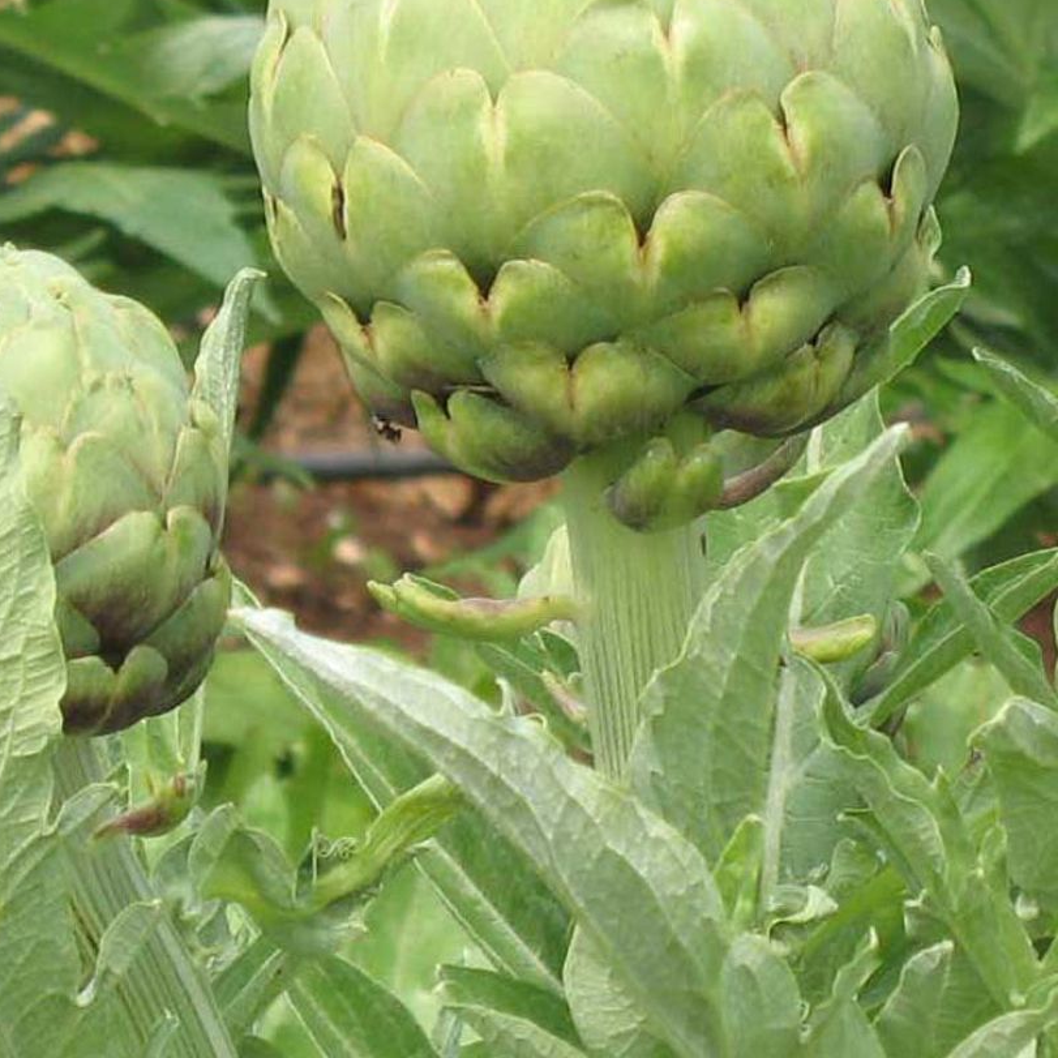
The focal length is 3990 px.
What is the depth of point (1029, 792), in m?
0.650
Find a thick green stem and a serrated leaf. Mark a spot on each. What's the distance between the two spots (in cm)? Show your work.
Thick green stem: pixel (624, 607), depth ~ 66.2 cm
Serrated leaf: pixel (545, 826), depth ~ 61.0 cm
Difference in the image plane ~ 3.4 cm
Depth difference = 66.2 - 61.0 = 5.2 cm
Total distance = sqrt(difference in the image plane**2 + depth difference**2) = sqrt(3.4**2 + 5.2**2) = 6.2 cm
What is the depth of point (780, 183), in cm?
60.9
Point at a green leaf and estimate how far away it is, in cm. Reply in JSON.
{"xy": [737, 673], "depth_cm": 62.2}
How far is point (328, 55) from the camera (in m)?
0.622
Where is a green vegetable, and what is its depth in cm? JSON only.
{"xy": [604, 135], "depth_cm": 60.4}
